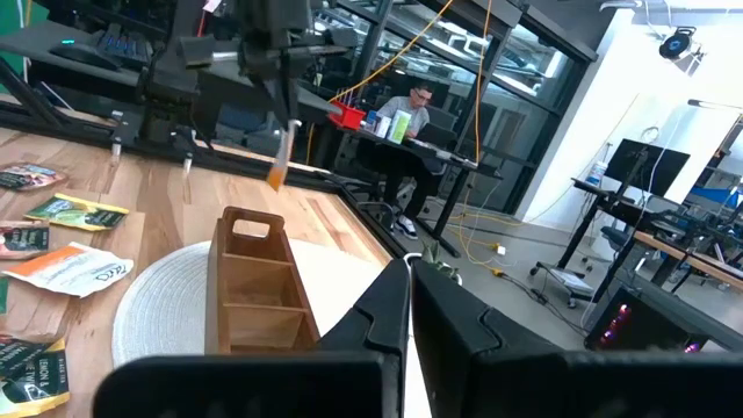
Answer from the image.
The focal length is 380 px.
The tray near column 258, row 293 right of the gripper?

No.

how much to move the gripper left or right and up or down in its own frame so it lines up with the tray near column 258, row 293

Go 133 mm to the left and 161 mm down.

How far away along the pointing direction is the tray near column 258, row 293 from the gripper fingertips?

That'd be 236 mm.

